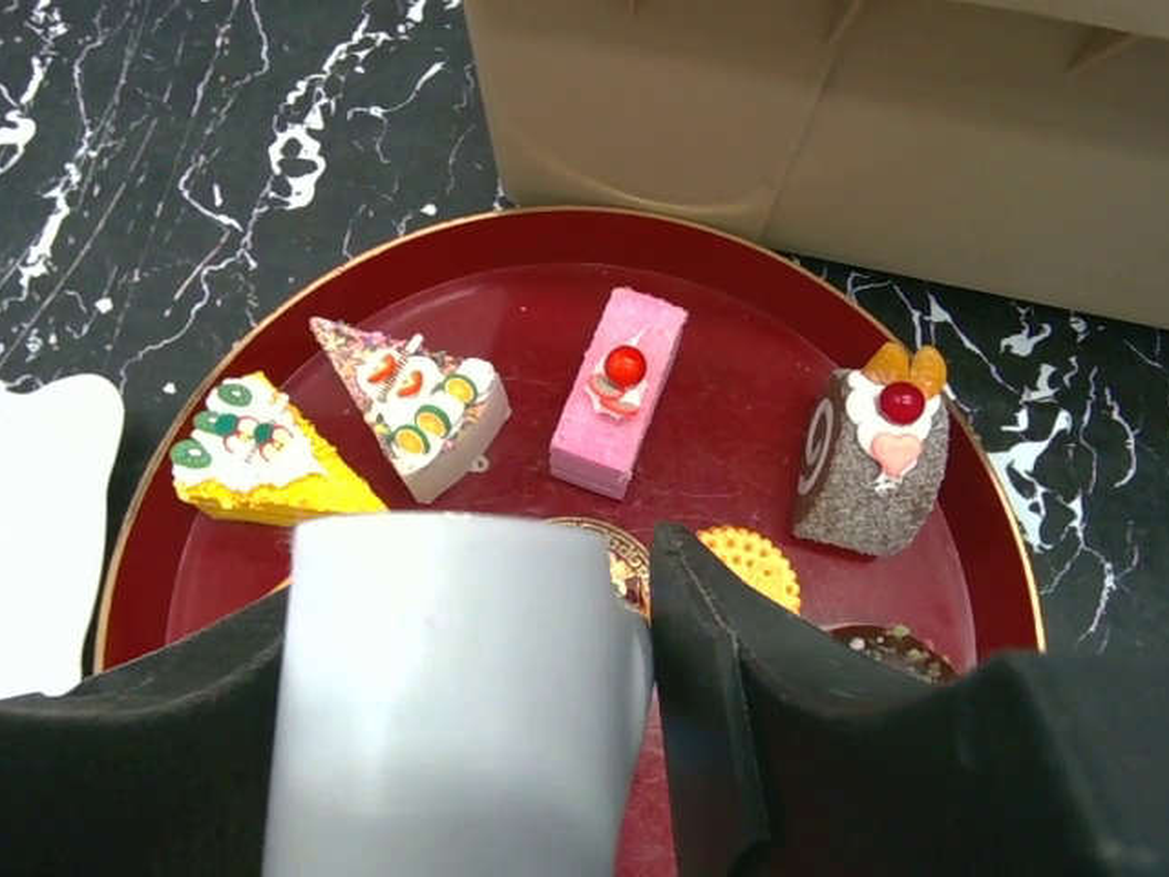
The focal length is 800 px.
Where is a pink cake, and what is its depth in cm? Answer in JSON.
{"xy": [627, 360], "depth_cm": 25.4}
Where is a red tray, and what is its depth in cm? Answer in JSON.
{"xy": [499, 282], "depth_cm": 31.5}
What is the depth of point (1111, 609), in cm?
28.2
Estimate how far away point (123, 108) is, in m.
0.35
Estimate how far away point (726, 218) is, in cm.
29.9
